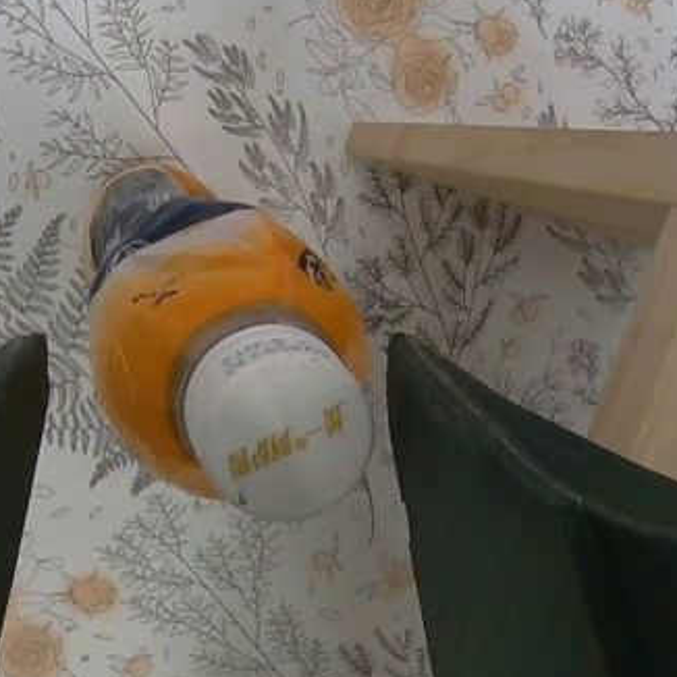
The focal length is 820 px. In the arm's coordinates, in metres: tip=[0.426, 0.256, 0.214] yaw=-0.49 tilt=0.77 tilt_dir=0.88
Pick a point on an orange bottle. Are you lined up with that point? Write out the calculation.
Orange bottle: pixel (225, 331)
Where the gripper would land if lowered straight down: (215, 352)
Error right in the picture: about 0.003 m
Error up in the picture: about 0.004 m
Picture right, in the arm's axes = (cos(yaw), sin(yaw)) = (cos(-0.49), sin(-0.49)) = (0.882, -0.471)
Picture up, in the arm's axes = (-sin(yaw), cos(yaw)) = (0.471, 0.882)
Move = error right * picture right + error up * picture up = 0.003 * (0.882, -0.471) + 0.004 * (0.471, 0.882) = (0.005, 0.002) m
Goal = tip + move = (0.426, 0.256) + (0.005, 0.002) = (0.431, 0.258) m
Distance to move = sqrt(0.005^2 + 0.002^2) = 0.005 m
Lined up (within 0.02 m)? 0.005 < 0.02, so yes
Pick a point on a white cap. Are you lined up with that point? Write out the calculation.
White cap: pixel (275, 414)
Where the gripper would land if lowered straight down: (215, 352)
Error right in the picture: about 0.006 m
Error up in the picture: about -0.005 m
Picture right, in the arm's axes = (cos(yaw), sin(yaw)) = (cos(-0.49), sin(-0.49)) = (0.882, -0.471)
Picture up, in the arm's axes = (-sin(yaw), cos(yaw)) = (0.471, 0.882)
Move = error right * picture right + error up * picture up = 0.006 * (0.882, -0.471) + (-0.005) * (0.471, 0.882) = (0.003, -0.007) m
Goal = tip + move = (0.426, 0.256) + (0.003, -0.007) = (0.429, 0.249) m
Distance to move = sqrt(0.003^2 + (-0.007)^2) = 0.008 m
Lined up (within 0.02 m)? 0.008 < 0.02, so yes
